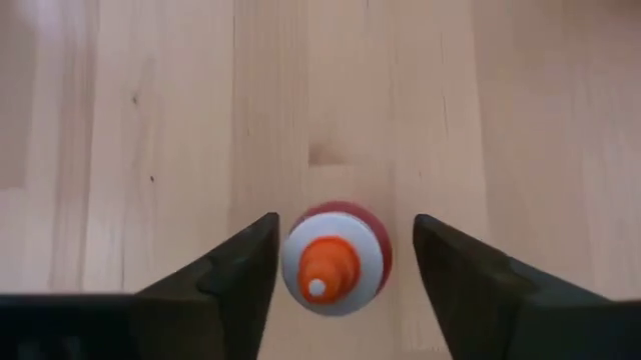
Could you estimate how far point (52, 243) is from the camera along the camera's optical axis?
20.2 cm

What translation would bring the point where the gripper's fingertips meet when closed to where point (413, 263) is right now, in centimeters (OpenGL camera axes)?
(3.9, -2.6, -6.1)

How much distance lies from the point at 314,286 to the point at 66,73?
0.779 ft

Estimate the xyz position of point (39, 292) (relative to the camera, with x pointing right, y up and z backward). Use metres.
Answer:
(-0.175, -0.071, -0.201)

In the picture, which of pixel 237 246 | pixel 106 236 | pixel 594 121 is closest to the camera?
pixel 237 246

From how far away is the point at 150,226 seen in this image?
0.194 metres

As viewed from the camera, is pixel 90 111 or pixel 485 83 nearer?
pixel 485 83

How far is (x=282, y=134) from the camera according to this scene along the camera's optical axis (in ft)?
0.615

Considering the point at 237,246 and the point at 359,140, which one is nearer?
the point at 237,246

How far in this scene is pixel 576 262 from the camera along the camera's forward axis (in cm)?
15.9

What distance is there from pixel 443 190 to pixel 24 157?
10.40 inches

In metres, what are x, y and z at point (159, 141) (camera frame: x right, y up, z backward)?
(-0.098, 0.023, -0.198)

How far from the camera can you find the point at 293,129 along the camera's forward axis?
0.187 m

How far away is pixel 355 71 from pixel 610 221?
0.151m

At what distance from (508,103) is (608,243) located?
84mm

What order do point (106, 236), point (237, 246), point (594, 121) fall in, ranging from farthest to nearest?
point (106, 236) > point (594, 121) > point (237, 246)

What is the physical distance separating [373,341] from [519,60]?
16.9 cm

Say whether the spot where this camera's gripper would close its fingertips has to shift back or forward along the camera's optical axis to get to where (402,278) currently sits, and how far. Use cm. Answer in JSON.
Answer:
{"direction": "forward", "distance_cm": 6.1}

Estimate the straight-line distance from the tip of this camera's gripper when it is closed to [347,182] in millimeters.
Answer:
73

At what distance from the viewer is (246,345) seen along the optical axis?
7.2cm

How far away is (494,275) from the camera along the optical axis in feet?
0.222

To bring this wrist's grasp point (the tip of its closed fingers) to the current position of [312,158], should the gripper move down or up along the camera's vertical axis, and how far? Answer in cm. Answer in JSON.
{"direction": "up", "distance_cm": 3.0}

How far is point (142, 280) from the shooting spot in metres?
0.191

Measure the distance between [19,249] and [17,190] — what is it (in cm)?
3.8

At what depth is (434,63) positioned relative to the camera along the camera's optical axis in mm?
179

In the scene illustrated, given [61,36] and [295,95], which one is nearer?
[295,95]

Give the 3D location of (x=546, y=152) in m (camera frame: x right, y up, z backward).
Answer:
(0.118, 0.014, -0.166)
